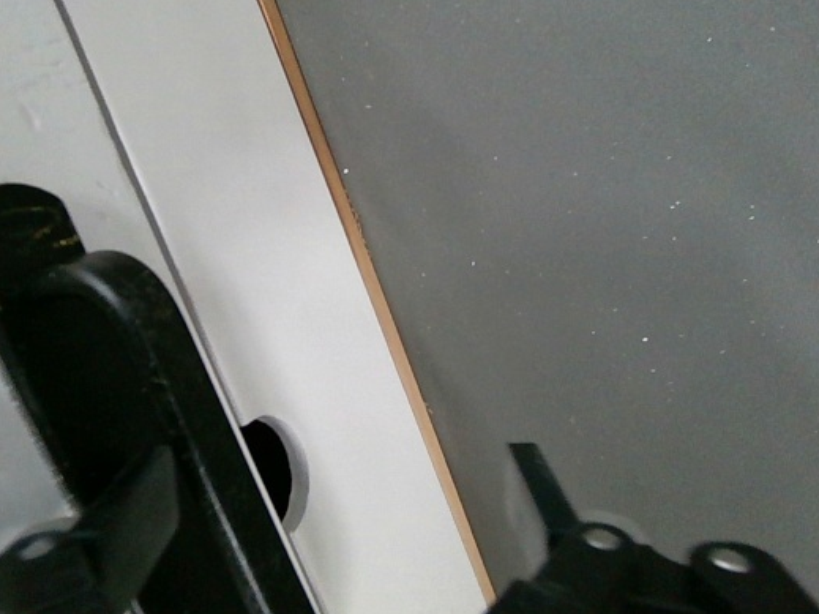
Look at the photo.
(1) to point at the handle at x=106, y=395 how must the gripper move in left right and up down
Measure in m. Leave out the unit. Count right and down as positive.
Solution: (-0.049, -0.035)
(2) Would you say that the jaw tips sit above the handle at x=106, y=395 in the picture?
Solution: no
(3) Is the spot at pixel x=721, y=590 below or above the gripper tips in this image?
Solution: below
